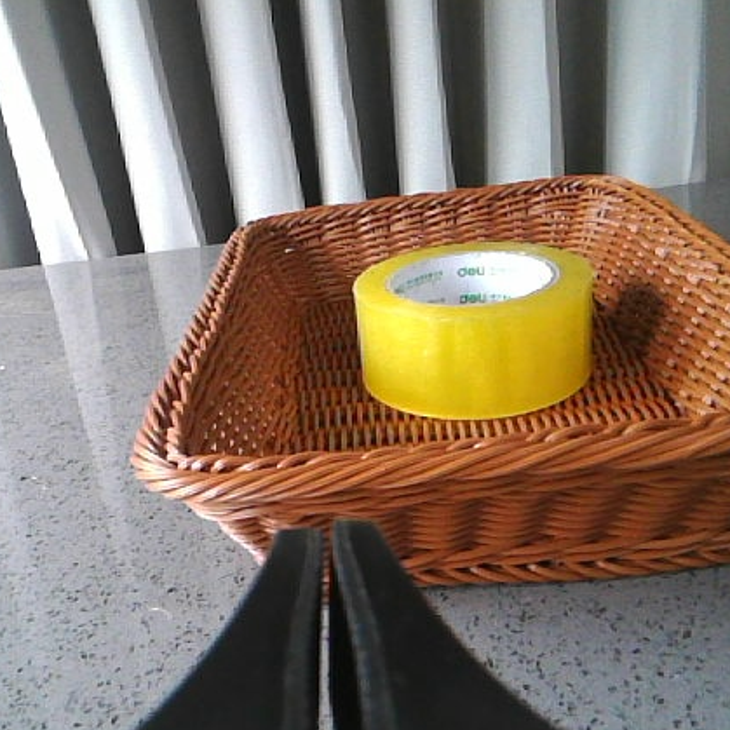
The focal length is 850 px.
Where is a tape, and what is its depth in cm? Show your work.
Position in the image: (473, 330)
Opposite edges: (360, 337), (589, 324)
Size in pixels = sqrt((589 - 360)^2 + (337 - 324)^2) = 229 px
True size ≈ 10.6 cm
Depth = focal length * true size / size in pixels = 850 * 10.6 / 229 = 39.3 cm
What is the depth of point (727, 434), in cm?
24.3
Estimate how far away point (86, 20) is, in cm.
73.7
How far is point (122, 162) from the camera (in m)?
0.78
